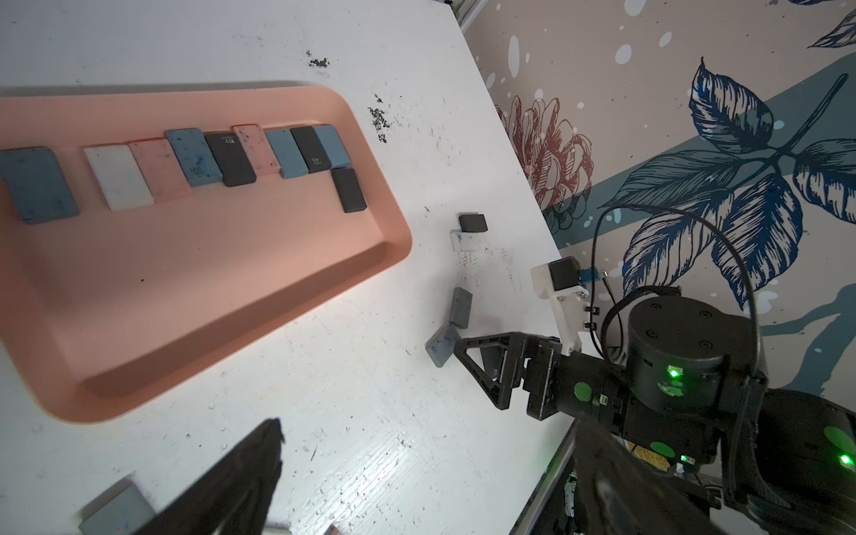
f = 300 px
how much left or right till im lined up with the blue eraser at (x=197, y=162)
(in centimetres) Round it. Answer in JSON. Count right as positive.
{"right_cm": -19}

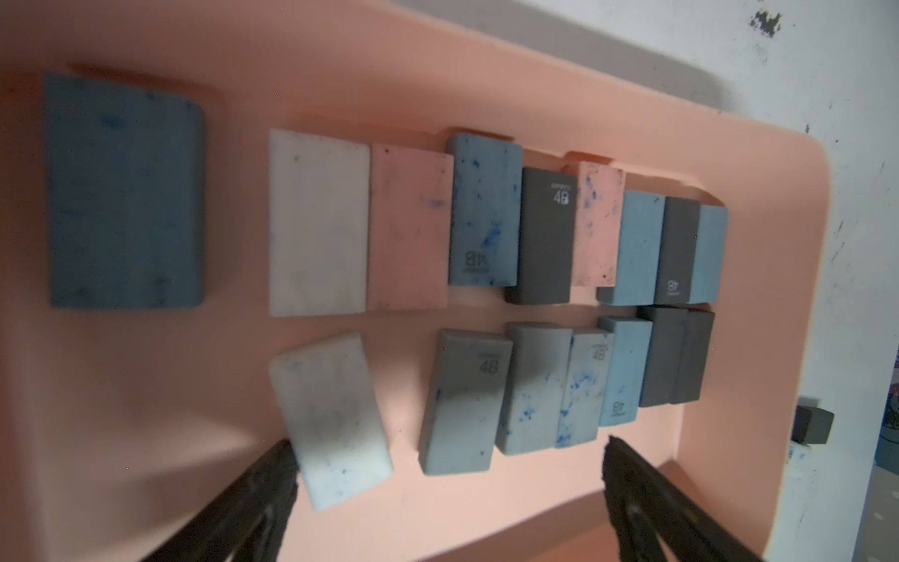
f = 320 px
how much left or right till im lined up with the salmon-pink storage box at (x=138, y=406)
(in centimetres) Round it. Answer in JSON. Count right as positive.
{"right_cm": -8}

